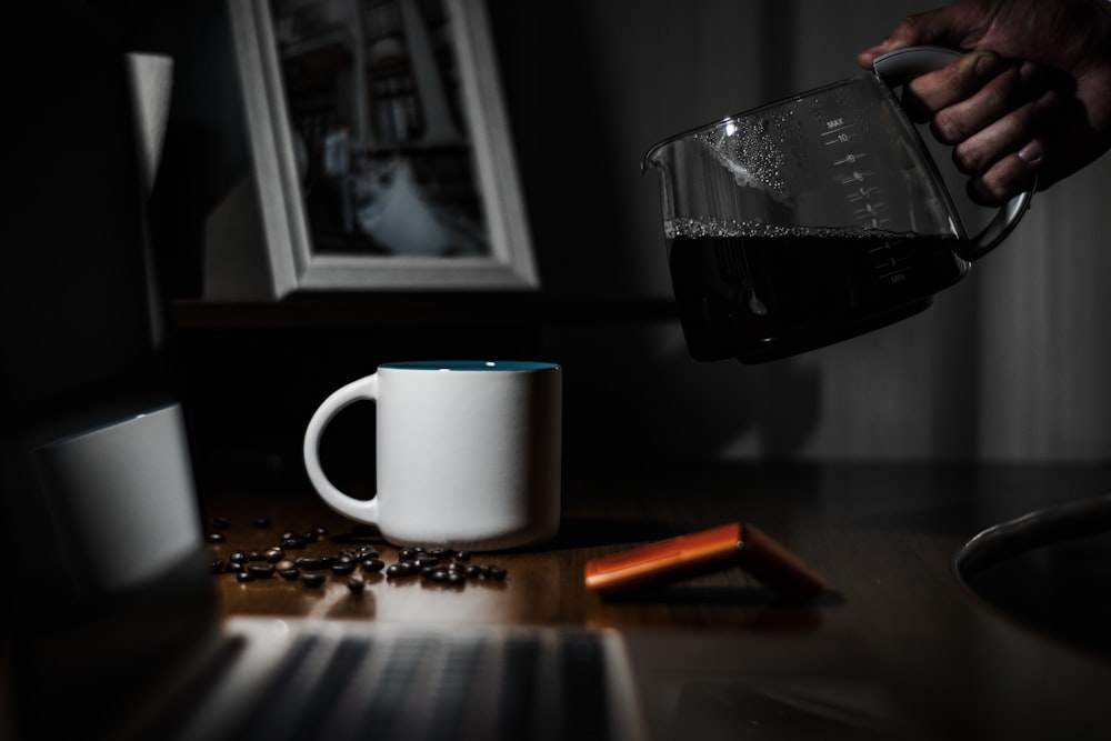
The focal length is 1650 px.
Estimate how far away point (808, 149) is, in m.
0.801
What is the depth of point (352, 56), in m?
1.159
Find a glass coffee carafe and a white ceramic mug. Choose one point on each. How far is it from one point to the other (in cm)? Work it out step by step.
Glass coffee carafe: at (811, 217), depth: about 79.9 cm
White ceramic mug: at (456, 453), depth: about 80.4 cm
Gap across the image: about 20.7 cm
Depth gap = 80.4 - 79.9 = 0.5 cm
Straight-line distance = sqrt(gap across the image^2 + depth gap^2) = sqrt(20.7^2 + 0.5^2) = 20.7 cm
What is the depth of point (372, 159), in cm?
115.1
